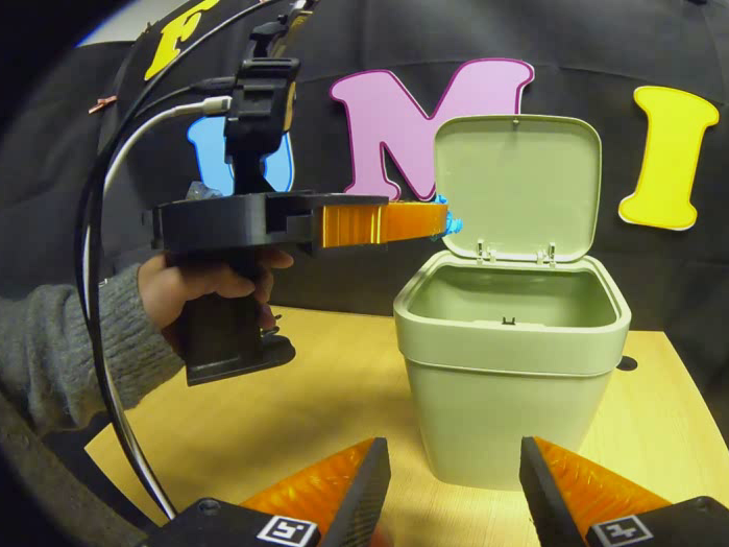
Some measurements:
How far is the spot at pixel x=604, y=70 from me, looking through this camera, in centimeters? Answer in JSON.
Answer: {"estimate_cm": 32.5}
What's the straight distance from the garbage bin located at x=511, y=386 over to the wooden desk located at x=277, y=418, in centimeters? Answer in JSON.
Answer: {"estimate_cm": 44.1}
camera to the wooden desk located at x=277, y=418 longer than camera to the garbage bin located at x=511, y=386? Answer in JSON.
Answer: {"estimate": true}
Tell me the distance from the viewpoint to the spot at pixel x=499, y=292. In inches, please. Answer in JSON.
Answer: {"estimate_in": 16.4}
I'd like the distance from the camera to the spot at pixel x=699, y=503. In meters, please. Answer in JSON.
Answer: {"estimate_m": 0.032}
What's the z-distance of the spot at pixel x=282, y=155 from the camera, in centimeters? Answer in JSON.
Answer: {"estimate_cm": 63.2}
